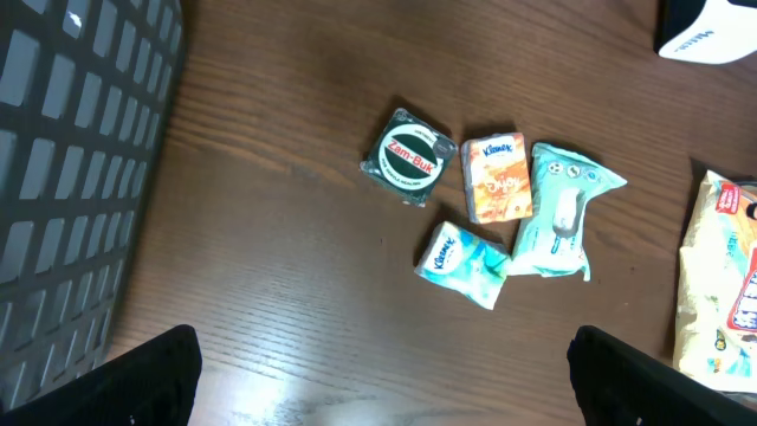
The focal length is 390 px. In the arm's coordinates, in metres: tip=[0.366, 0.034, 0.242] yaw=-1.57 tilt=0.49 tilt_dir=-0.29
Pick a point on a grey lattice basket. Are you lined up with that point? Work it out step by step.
Grey lattice basket: pixel (90, 51)
Spot straight below the gripper: (336, 256)
Offset right in the image ≈ -0.121 m
Offset up in the image ≈ 0.109 m
Image right, in the arm's axes = (cos(yaw), sin(yaw)) = (cos(-1.57), sin(-1.57)) = (0.001, -1.000)
Image up, in the arm's axes = (-sin(yaw), cos(yaw)) = (1.000, 0.001)
Move = offset right · image right + offset up · image up = -0.121 · (0.001, -1.000) + 0.109 · (1.000, 0.001) = (0.109, 0.121) m
New position = tip + move = (0.366, 0.034) + (0.109, 0.121) = (0.475, 0.155) m
Distance to move = √(0.109² + 0.121²) = 0.163 m
Lined up (within 0.02 m)? 0.163 ≥ 0.02, so no
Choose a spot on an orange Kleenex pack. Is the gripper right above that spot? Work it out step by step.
Orange Kleenex pack: pixel (495, 163)
Spot straight below the gripper: (336, 256)
Offset right in the image ≈ 0.132 m
Offset up in the image ≈ 0.081 m
Image right, in the arm's axes = (cos(yaw), sin(yaw)) = (cos(-1.57), sin(-1.57)) = (0.001, -1.000)
Image up, in the arm's axes = (-sin(yaw), cos(yaw)) = (1.000, 0.001)
Move = offset right · image right + offset up · image up = 0.132 · (0.001, -1.000) + 0.081 · (1.000, 0.001) = (0.081, -0.132) m
New position = tip + move = (0.366, 0.034) + (0.081, -0.132) = (0.447, -0.098) m
Distance to move = √(0.081² + (-0.132)²) = 0.155 m
Lined up (within 0.02 m)? 0.155 ≥ 0.02, so no
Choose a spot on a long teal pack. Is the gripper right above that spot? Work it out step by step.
Long teal pack: pixel (571, 179)
Spot straight below the gripper: (336, 256)
Offset right in the image ≈ 0.202 m
Offset up in the image ≈ 0.069 m
Image right, in the arm's axes = (cos(yaw), sin(yaw)) = (cos(-1.57), sin(-1.57)) = (0.001, -1.000)
Image up, in the arm's axes = (-sin(yaw), cos(yaw)) = (1.000, 0.001)
Move = offset right · image right + offset up · image up = 0.202 · (0.001, -1.000) + 0.069 · (1.000, 0.001) = (0.069, -0.202) m
New position = tip + move = (0.366, 0.034) + (0.069, -0.202) = (0.435, -0.168) m
Distance to move = √(0.069² + (-0.202)²) = 0.213 m
Lined up (within 0.02 m)? 0.213 ≥ 0.02, so no
